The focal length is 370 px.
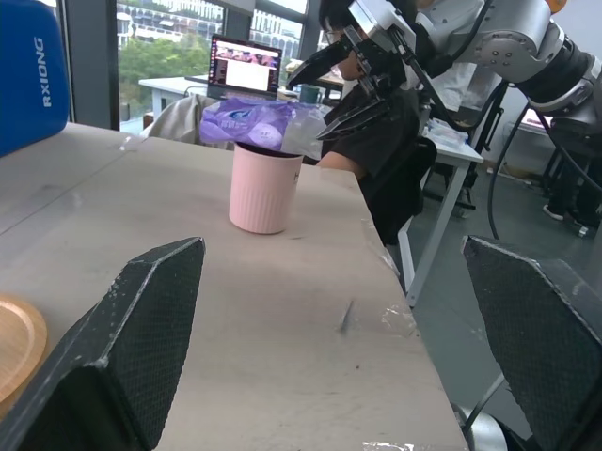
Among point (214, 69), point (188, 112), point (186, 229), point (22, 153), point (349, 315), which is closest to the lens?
point (349, 315)

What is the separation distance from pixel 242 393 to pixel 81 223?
25.8 centimetres

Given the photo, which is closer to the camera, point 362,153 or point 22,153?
point 22,153

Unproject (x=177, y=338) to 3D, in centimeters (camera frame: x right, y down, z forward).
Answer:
(-2.7, 2.4, 8.0)

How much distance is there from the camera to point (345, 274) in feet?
1.224

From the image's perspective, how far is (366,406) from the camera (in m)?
0.233

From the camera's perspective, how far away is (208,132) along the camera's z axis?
44.7 centimetres

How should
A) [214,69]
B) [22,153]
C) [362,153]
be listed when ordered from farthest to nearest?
[214,69] > [362,153] > [22,153]

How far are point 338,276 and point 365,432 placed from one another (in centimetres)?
16.7

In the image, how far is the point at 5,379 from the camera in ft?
0.631

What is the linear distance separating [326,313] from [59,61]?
1.742ft

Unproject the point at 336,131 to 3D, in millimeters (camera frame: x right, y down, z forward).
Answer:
(36, -102, 395)

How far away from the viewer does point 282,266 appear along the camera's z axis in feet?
1.208

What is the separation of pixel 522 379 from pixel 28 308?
10.73 inches

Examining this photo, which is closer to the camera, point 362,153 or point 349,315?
point 349,315

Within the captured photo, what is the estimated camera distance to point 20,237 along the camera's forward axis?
327 mm

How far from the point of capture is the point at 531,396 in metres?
0.071

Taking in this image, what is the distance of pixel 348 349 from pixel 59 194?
358 mm

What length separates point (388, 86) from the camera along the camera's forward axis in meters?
0.361

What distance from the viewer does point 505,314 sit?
0.079 meters

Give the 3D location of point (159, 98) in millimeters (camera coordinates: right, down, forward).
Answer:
(-548, -495, 1419)

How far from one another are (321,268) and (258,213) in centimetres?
9.2

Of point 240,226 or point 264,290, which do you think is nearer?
point 264,290
